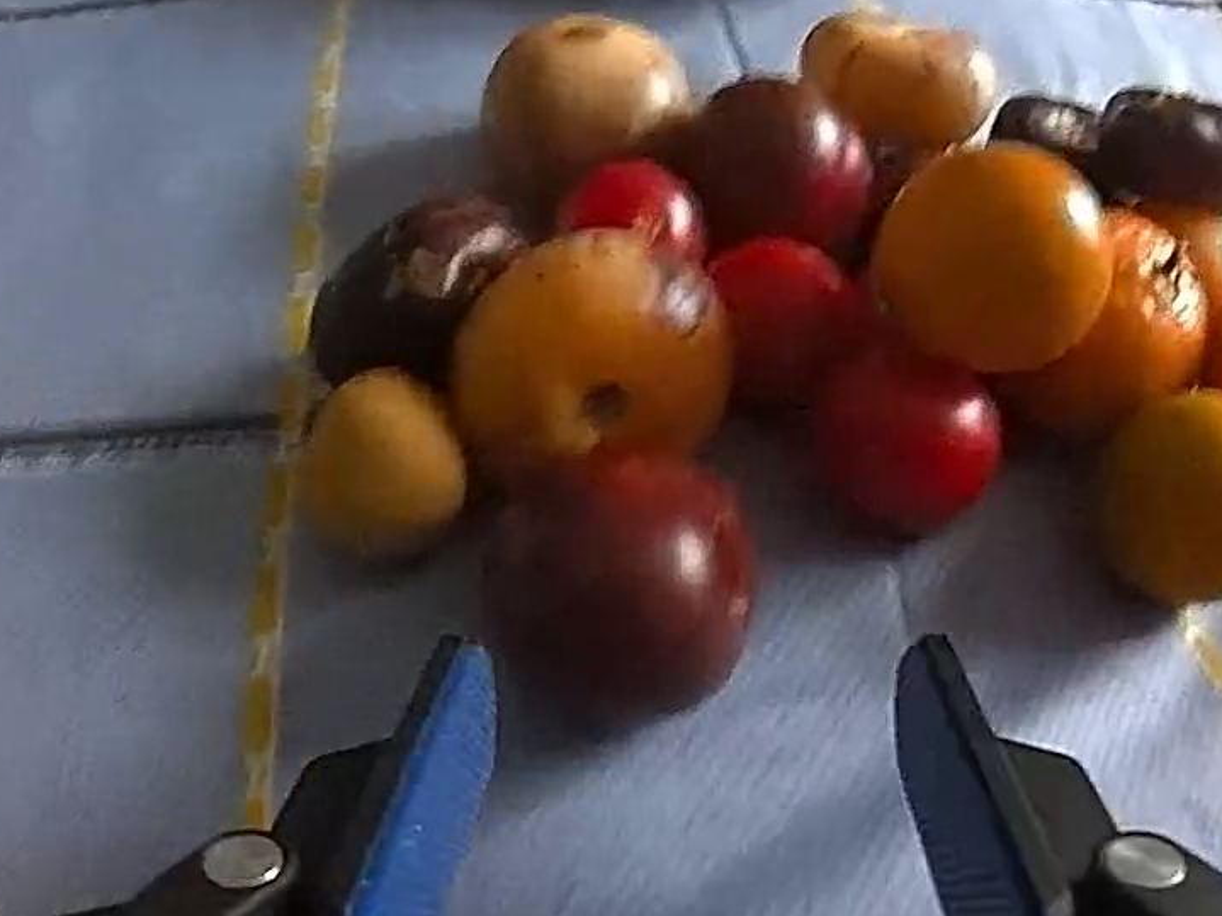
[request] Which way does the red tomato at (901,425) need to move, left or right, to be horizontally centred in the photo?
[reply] left
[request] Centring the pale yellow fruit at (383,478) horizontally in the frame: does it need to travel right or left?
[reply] right
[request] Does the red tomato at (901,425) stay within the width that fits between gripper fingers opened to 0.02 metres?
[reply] No
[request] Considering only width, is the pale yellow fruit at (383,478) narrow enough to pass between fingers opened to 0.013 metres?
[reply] No
